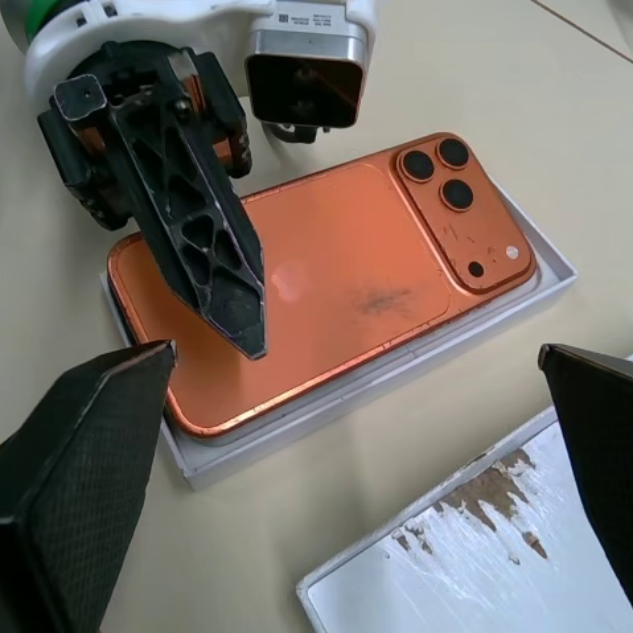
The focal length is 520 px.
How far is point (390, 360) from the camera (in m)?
0.20
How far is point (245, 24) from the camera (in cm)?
16.6
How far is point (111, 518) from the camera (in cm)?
7.1
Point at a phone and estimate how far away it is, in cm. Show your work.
Location: (389, 243)
Opposite edges: (272, 187), (366, 361)
Apparent span = sqrt((366 - 272)^2 + (361 - 187)^2) = 198 px
Real span: about 7.9 cm
Depth = focal length * real span / apparent span = 520 * 7.9 / 198 = 20.7 cm
